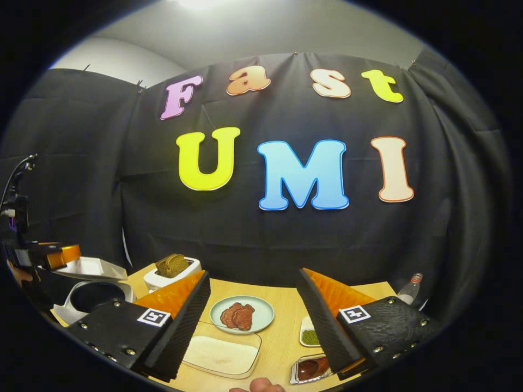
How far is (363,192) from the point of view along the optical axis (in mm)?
592

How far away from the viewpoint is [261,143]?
68.7cm

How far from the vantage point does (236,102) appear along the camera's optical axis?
717 millimetres

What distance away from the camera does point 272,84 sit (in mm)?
687

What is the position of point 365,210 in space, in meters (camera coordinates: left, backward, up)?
(-0.403, -0.587, -0.063)

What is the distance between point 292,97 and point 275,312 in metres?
0.966

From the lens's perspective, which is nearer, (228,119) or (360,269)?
(360,269)

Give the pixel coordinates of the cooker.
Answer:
(91,294)

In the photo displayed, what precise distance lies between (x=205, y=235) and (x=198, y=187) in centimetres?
23.8

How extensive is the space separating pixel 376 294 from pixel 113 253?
4.164 feet

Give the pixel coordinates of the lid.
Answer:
(91, 268)

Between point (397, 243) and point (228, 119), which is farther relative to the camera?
point (228, 119)

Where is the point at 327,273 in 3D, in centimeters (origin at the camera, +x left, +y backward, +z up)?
(-27.8, -61.0, -35.6)

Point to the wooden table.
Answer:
(277, 348)

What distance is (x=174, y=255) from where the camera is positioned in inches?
18.75

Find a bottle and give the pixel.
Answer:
[408, 289]

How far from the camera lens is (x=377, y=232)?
57.1 centimetres

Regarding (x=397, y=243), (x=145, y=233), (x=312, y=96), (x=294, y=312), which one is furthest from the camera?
(x=145, y=233)

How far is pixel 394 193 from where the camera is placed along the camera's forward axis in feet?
1.805

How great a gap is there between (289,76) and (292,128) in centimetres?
36.8

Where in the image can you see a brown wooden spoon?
(307, 370)

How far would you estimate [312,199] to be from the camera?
638mm
